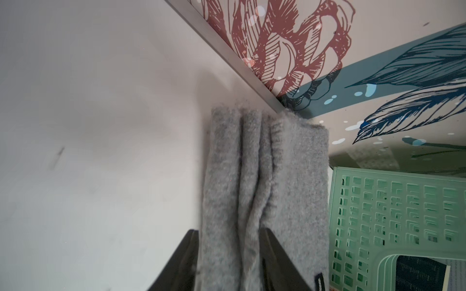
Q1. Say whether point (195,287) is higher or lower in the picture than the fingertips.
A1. lower

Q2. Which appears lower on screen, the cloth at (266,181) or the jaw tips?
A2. the jaw tips

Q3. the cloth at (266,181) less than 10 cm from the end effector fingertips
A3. yes

